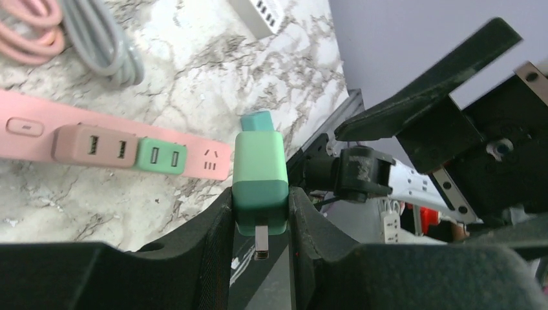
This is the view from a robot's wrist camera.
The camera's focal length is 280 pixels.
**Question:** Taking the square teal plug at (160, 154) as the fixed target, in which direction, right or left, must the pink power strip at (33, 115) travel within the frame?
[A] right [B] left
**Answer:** A

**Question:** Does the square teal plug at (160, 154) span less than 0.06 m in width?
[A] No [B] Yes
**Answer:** B

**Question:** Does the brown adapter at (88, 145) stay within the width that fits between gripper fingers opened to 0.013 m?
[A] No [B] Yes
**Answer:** A

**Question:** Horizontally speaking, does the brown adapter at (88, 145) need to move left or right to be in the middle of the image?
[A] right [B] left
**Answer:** A

